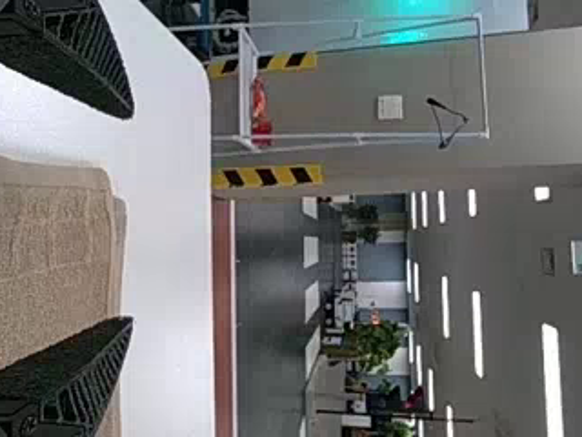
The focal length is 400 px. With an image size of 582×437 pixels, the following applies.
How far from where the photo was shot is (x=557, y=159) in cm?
185.5

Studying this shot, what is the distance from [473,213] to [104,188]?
643.4 cm

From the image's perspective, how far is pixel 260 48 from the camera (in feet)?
7.101

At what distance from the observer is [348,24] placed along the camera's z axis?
2072 mm

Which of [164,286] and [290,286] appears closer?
[164,286]

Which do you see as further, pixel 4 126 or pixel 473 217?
pixel 473 217

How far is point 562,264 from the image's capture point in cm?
335.0

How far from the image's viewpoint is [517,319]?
441.9 cm

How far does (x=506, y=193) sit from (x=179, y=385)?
196.72 inches

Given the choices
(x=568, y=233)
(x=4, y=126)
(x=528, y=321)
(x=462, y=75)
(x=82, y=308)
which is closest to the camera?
(x=4, y=126)

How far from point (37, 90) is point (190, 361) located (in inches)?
13.32

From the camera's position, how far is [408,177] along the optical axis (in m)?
2.125

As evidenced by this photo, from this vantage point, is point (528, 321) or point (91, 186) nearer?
point (91, 186)

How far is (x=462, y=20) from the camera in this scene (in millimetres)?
1801

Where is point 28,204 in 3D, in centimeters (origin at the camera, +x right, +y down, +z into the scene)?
(-16.3, -0.8, 24.1)

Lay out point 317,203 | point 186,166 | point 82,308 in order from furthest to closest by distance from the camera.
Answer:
1. point 317,203
2. point 186,166
3. point 82,308

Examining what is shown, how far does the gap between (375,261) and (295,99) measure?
11.005 m

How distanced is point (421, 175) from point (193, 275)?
1826 millimetres

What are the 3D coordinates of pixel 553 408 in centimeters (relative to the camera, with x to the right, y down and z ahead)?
(235.5, 170.5, 351.0)

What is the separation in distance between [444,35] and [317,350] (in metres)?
6.875

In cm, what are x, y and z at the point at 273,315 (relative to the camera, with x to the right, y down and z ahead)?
(-19.4, 109.5, 444.0)

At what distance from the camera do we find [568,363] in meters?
3.295

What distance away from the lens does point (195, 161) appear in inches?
19.64
